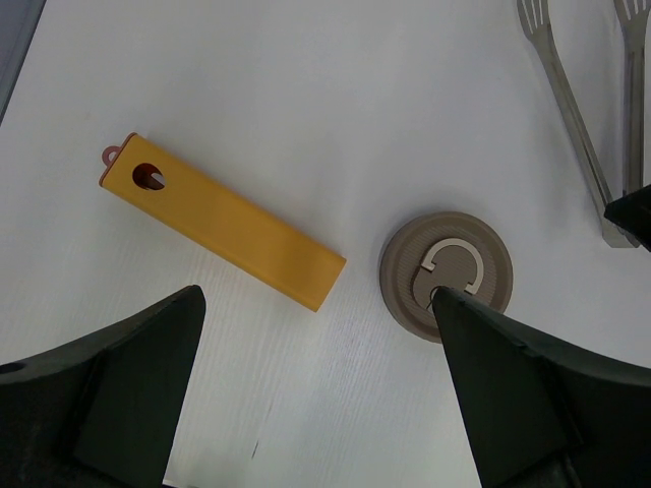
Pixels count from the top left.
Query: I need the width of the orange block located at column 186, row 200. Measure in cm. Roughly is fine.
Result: 5
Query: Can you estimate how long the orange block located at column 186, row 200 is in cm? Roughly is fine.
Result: 21
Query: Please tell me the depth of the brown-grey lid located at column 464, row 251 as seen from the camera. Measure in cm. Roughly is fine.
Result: 34
